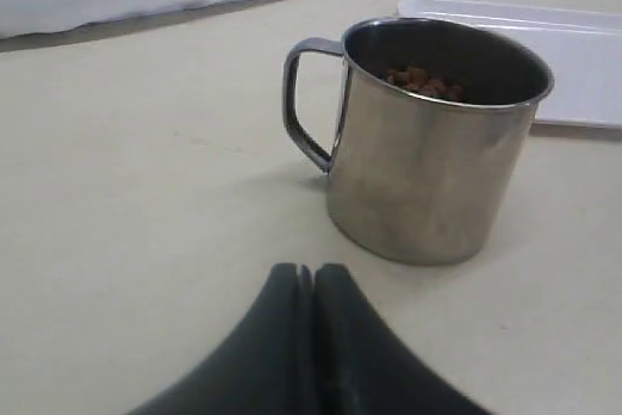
Splitting the picture with one vertical line so the mug and the handle land on different sides, which side gets the handle: left or right?
(A) left (B) right
Answer:
A
To push the handle toward the mug, which side of the handle does my hand go on, right or left, from the camera's view?
(A) right (B) left
Answer:
B
